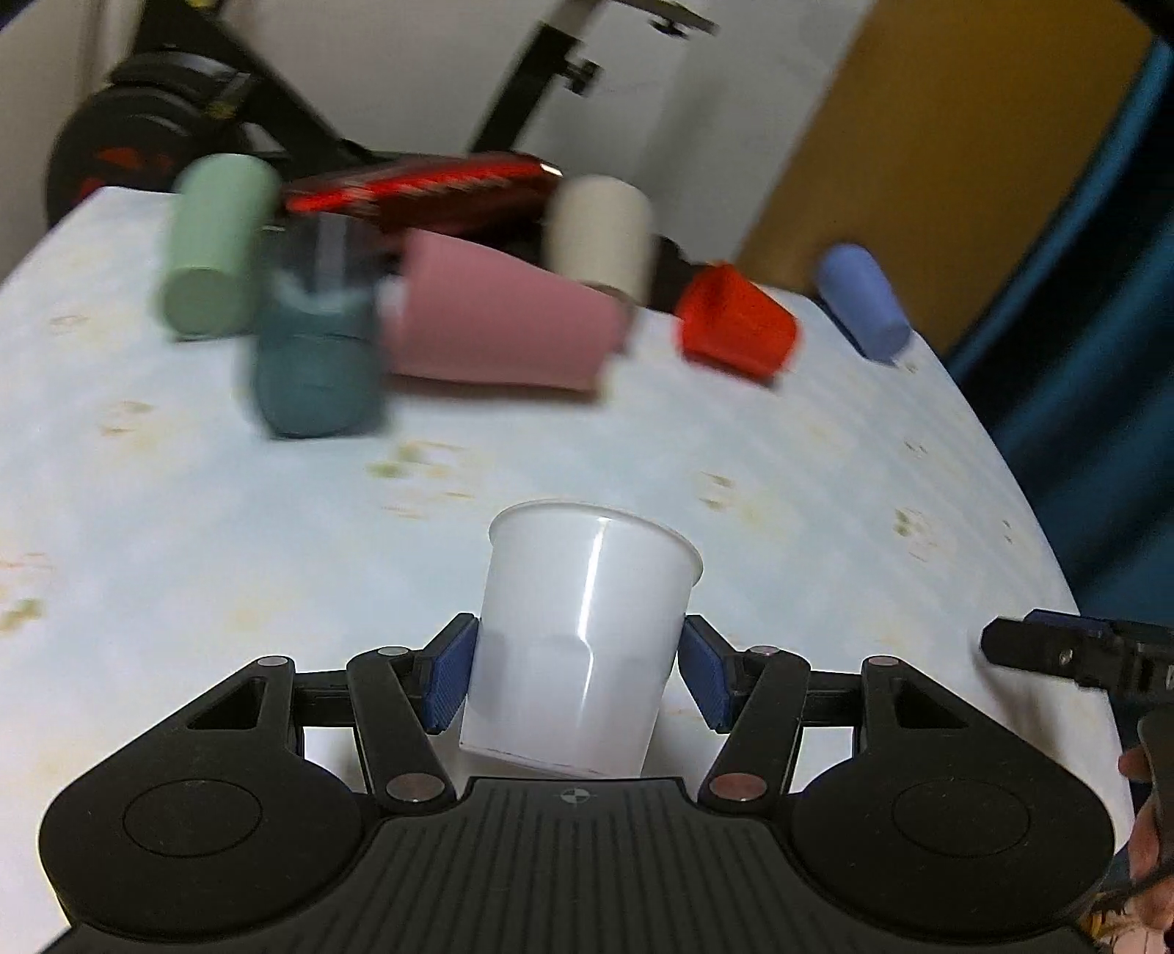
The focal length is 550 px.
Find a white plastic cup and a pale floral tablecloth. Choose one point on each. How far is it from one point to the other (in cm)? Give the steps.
White plastic cup: pixel (580, 630), depth ≈ 12.3 cm
Pale floral tablecloth: pixel (184, 514), depth ≈ 18.0 cm
Gap in the image plane ≈ 16.3 cm
Depth gap = 18.0 - 12.3 = 5.7 cm
Straight-line distance = √(gap in the image plane² + depth gap²) = √(16.3² + 5.7²) = 17.3 cm
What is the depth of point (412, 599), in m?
0.196
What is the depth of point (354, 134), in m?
0.776
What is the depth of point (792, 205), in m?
0.447
